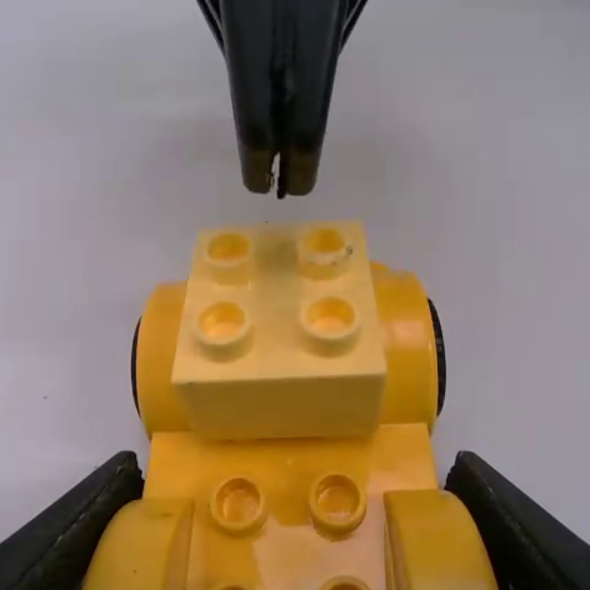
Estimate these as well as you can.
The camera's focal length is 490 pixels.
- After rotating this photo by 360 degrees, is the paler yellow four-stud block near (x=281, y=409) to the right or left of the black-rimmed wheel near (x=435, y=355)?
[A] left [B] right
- A
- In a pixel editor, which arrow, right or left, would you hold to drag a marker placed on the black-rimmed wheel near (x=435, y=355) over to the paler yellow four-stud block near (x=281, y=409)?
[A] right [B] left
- B
